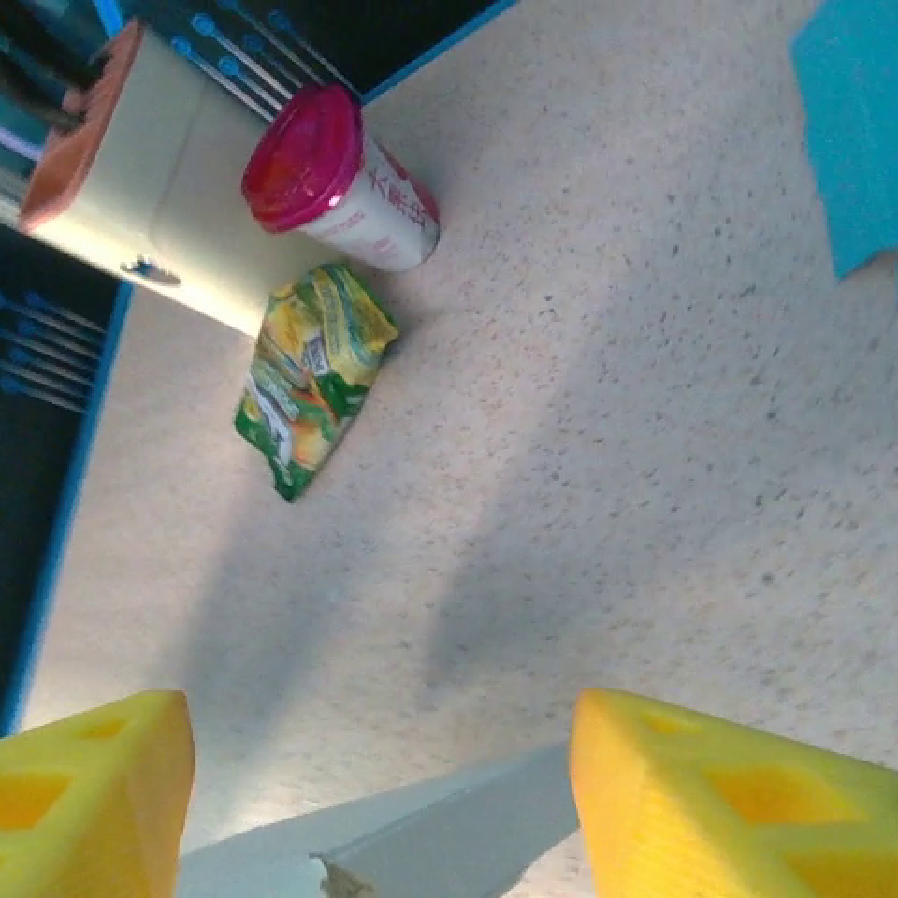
Question: From the tips of the fingers, how far forward along the approach axis is the box at <423, 842>, in inches? Leave out the unit.
Answer: 2.5

Question: the move, not forward, that aims the claw at the box at <423, 842>, in inches? Leave out the unit. Positive means right and up.
Answer: [0.5, -4.4]

